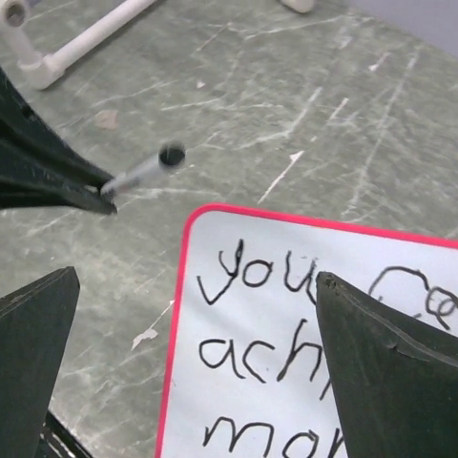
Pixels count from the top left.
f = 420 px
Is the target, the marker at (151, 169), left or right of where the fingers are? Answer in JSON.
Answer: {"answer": "left"}
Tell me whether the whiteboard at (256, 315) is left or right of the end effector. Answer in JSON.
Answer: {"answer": "right"}
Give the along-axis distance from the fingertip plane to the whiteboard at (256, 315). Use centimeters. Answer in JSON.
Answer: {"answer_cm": 8.1}
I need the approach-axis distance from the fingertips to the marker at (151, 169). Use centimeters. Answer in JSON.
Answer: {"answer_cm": 5.9}
